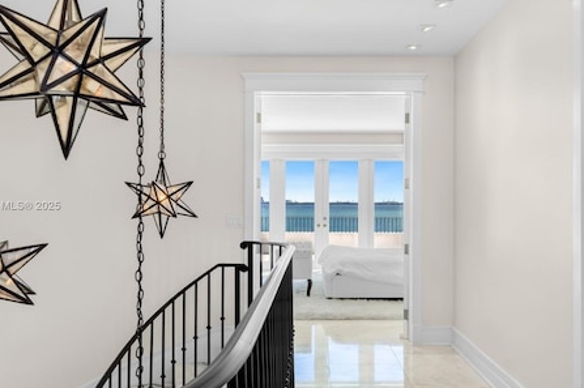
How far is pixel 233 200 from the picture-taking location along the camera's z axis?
5.07 m

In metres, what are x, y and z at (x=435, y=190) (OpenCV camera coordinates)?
(1.44, -0.04, 5.10)

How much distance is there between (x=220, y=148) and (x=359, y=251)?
3805 mm

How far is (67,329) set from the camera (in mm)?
4399

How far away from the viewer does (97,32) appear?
4.98ft

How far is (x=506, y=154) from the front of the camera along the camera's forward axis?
3.67 m

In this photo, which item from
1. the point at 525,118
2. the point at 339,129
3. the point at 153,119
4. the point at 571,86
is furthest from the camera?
the point at 339,129

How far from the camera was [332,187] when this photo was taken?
35.0 feet

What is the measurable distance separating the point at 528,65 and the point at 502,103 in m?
0.50

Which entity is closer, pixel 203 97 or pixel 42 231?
pixel 42 231

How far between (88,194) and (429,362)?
3395 mm

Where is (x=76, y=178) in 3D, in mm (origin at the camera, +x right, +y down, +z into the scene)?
(-1894, -136, 4602)

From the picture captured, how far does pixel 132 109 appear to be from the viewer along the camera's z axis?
488 centimetres

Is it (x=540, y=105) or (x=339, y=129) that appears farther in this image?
(x=339, y=129)

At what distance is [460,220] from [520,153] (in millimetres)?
1555

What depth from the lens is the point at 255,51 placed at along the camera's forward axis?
16.1ft

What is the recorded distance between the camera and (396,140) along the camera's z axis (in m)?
10.4

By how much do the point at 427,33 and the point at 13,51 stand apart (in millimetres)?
3440

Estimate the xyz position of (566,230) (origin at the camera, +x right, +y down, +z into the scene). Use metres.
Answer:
(1.50, 0.20, 2.75)

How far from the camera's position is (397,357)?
4.63 m

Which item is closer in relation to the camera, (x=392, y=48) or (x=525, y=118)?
(x=525, y=118)

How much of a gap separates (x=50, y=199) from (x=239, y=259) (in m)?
1.77

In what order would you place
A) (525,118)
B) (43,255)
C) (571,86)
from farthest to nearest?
(43,255) > (525,118) > (571,86)
